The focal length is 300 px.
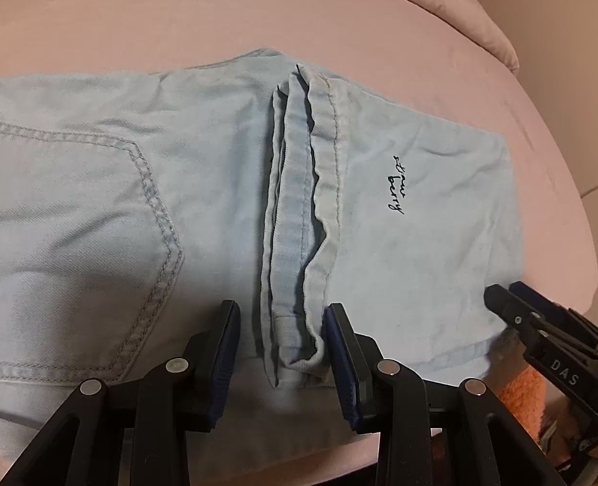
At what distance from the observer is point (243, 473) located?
0.091 m

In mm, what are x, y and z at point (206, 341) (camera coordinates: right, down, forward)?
(-29, 31, 86)

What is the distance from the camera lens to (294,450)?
0.103 meters

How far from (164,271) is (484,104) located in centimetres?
43.2

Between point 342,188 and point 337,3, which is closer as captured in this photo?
point 342,188

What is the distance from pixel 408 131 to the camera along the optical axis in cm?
18.0

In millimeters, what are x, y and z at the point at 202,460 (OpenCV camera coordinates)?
(-36, 86, 88)

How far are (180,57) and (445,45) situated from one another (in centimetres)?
43.2

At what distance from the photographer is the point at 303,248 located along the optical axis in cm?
12.4

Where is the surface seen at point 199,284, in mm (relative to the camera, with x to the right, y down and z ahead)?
(-39, 17, 110)

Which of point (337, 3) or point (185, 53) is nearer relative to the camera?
point (185, 53)

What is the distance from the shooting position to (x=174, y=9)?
0.539ft

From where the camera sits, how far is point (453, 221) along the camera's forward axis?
0.590 ft

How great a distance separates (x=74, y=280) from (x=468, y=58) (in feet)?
1.983

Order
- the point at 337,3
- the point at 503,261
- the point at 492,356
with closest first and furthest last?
the point at 492,356, the point at 503,261, the point at 337,3

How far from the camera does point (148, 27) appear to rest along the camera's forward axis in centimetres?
14.8

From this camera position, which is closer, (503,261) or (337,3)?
(503,261)

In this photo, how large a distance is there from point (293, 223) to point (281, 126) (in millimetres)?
53

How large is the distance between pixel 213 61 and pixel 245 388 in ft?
0.603

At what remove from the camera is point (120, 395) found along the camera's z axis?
0.207 feet

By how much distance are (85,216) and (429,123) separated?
0.226 meters

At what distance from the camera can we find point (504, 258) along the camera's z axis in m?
0.199

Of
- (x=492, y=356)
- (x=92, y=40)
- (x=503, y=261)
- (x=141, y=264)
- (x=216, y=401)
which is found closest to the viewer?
(x=216, y=401)
